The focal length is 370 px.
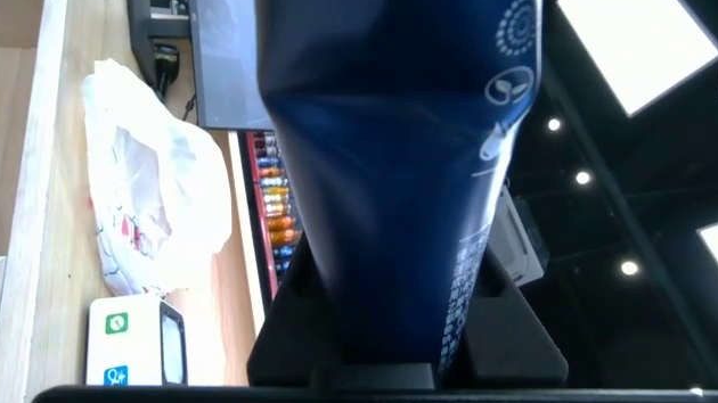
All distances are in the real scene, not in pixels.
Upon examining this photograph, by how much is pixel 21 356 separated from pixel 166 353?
130mm

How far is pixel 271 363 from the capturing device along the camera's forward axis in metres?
0.067

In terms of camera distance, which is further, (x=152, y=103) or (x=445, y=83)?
(x=152, y=103)

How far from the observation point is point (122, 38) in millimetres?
631

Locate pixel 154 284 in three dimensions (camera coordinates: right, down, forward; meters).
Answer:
(-0.247, 0.100, 0.454)

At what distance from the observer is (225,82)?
83.3 centimetres

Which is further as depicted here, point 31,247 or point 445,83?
point 31,247

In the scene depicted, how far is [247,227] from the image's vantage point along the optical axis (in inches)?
28.82

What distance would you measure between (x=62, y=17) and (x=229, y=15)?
1.784ft

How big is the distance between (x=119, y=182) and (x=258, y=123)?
403 mm

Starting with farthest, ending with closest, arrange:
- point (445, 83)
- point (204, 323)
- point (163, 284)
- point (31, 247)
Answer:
point (204, 323)
point (163, 284)
point (31, 247)
point (445, 83)

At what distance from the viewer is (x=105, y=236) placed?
1.216 ft

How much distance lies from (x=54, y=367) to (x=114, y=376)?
0.174 feet

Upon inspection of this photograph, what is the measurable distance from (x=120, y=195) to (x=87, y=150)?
12.0 cm

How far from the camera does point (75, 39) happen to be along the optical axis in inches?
15.50

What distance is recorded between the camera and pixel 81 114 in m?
0.375

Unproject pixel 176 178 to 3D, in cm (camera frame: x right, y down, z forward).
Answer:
(-31.3, -4.0, 64.3)

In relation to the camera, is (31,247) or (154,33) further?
(154,33)

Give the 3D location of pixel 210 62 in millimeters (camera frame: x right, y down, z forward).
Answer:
(-326, -307, 824)

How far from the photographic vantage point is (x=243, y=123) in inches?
32.82

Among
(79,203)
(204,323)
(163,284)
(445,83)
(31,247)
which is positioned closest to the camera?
(445,83)

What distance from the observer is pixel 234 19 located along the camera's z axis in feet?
2.805

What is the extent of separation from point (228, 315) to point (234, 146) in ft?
1.161
